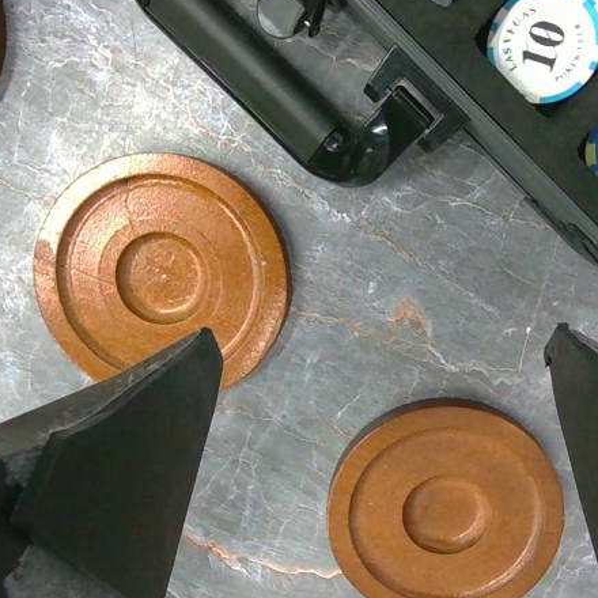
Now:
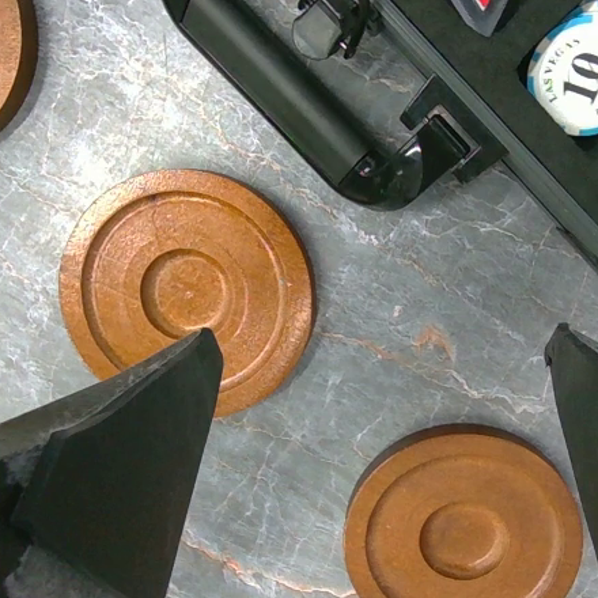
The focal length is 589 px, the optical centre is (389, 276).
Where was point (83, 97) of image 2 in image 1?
[53, 85]
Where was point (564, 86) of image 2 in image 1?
[523, 55]
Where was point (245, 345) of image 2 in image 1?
[222, 327]
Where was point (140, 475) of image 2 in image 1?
on the gripper
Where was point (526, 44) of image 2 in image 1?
[483, 13]
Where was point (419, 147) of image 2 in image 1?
[385, 122]
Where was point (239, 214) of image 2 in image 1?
[212, 195]
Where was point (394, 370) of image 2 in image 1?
[371, 347]
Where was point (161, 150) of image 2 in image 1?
[132, 135]
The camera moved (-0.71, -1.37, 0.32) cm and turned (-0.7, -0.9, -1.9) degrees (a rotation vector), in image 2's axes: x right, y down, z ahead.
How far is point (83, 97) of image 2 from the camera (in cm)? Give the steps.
Same point in image 1: (53, 85)
Lens distortion: small
Corrected for the turn = (53, 85) rotated by (0.7, 0.9, 1.9) degrees = (70, 68)
Disparity in y = 68 − 97 = -29 px
Pixels from centre = 68 − 276 = -208 px
Depth = (focal length × move down − pixels from centre × move ahead) ÷ disparity = (589 × (-1.37) − (-208) × 0.32) ÷ (-29) = (-806.93 − (-66.56)) ÷ (-29) = -740.37 ÷ (-29) = 25.5 cm
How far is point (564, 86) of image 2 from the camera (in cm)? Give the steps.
Same point in image 1: (523, 55)
Lens distortion: small
Corrected for the turn = (523, 55) rotated by (0.7, 0.9, 1.9) degrees = (541, 51)
Disparity in y = 51 − 86 = -35 px
Pixels from centre = 51 − 276 = -225 px
Depth = (focal length × move down − pixels from centre × move ahead) ÷ disparity = (589 × (-1.37) − (-225) × 0.32) ÷ (-35) = (-806.93 − (-72)) ÷ (-35) = -734.93 ÷ (-35) = 21.0 cm
